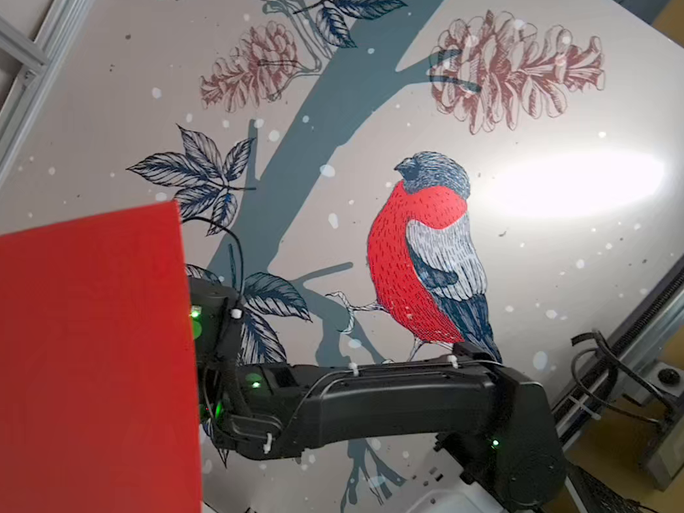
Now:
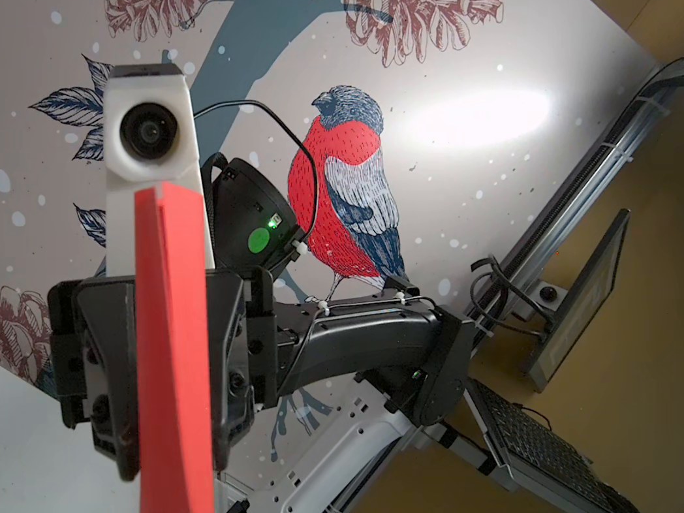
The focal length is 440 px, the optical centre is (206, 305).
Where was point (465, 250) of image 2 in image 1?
[565, 322]
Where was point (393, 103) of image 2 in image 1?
[482, 169]
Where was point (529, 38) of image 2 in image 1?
[636, 104]
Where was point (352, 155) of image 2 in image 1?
[435, 219]
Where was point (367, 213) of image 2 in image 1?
[452, 278]
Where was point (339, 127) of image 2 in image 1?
[422, 191]
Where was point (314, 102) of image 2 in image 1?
[397, 167]
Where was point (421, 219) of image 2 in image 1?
[513, 287]
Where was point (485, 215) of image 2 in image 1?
[587, 286]
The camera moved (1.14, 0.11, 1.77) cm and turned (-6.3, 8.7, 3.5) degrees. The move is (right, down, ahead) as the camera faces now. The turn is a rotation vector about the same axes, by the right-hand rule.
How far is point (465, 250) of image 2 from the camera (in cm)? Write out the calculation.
Match in image 1: (565, 322)
Lens distortion: small
With the camera's turn undone = (565, 322) rotated by (6.3, -8.7, -3.5) degrees = (465, 256)
Disparity in y = 256 - 250 = 6 px, too small to triangulate
Estimated depth ≈ 74.8 cm
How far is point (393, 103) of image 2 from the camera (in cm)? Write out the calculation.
Match in image 1: (482, 169)
Lens distortion: small, but non-square pixels can throw off triangulation
Estimated depth ≈ 69.5 cm
